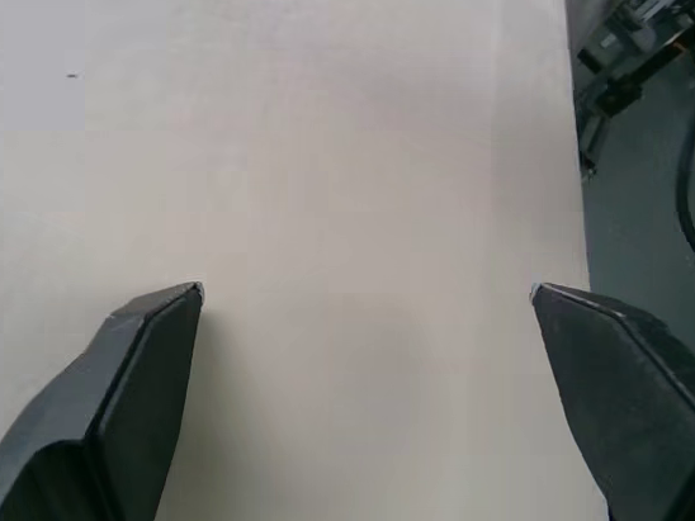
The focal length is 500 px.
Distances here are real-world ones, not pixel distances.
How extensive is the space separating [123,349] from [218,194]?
5.6 cm

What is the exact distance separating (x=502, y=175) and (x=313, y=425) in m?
0.122

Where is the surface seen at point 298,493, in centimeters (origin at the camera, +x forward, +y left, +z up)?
(9.1, 0.9, -4.3)

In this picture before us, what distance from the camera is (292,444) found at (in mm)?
96

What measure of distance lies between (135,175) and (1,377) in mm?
49

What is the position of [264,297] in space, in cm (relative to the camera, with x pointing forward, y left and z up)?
(10.9, 1.8, -0.8)

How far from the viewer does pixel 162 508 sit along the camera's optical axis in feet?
0.261

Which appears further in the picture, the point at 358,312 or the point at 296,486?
the point at 358,312

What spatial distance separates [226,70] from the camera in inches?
5.39

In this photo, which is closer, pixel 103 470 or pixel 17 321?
pixel 103 470

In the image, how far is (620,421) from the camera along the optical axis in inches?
2.96

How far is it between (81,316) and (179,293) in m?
0.019

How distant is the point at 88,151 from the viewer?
10.5cm

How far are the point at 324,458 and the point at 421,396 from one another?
0.094 feet

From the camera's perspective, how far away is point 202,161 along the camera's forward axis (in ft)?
0.388

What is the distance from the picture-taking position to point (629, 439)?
0.073m

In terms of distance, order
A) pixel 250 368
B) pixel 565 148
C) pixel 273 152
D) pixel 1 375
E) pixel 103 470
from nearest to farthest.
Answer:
pixel 103 470 → pixel 1 375 → pixel 250 368 → pixel 273 152 → pixel 565 148

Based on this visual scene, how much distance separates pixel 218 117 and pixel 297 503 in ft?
0.304

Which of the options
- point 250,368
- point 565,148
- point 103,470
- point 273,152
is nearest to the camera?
point 103,470

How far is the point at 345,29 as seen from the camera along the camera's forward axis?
177 millimetres

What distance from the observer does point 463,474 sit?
0.108 meters

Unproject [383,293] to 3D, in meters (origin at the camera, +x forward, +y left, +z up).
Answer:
(0.125, -0.009, -0.008)

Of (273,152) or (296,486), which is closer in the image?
(296,486)
